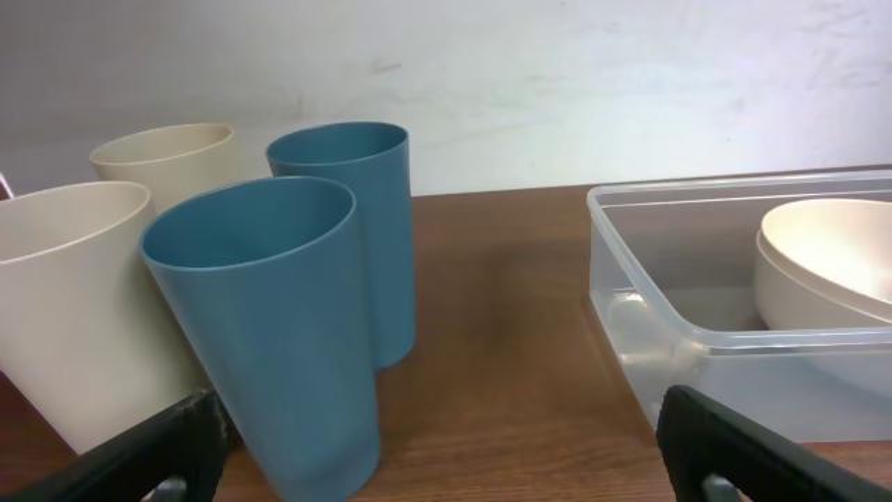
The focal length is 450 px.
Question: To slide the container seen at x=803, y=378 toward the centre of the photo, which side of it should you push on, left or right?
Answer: right

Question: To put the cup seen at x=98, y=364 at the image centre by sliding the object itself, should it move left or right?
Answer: right

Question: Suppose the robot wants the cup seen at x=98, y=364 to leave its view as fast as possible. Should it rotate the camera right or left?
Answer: right

